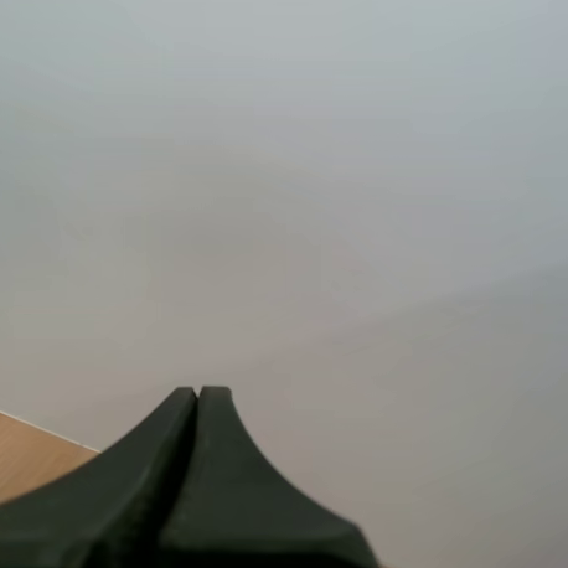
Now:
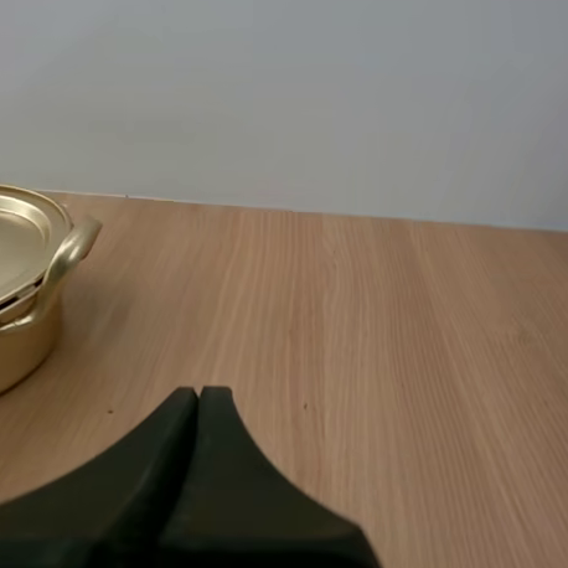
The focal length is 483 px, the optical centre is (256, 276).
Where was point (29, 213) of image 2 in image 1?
out of view
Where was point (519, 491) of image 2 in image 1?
out of view
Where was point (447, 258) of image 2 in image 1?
out of view
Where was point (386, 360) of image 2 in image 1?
out of view
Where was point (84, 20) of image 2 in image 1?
[174, 377]
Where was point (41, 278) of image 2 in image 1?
out of view
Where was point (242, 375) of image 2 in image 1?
out of view
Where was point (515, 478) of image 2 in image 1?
out of view
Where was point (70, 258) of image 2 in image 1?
out of view
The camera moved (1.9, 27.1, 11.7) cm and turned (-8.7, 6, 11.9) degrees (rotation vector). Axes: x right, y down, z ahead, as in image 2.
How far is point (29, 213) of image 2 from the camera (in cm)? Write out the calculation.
Match in image 1: out of view, so can't triangulate
Depth: about 31.9 cm
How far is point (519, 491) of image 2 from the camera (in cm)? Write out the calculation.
Match in image 1: out of view, so can't triangulate
Depth: about 23.8 cm
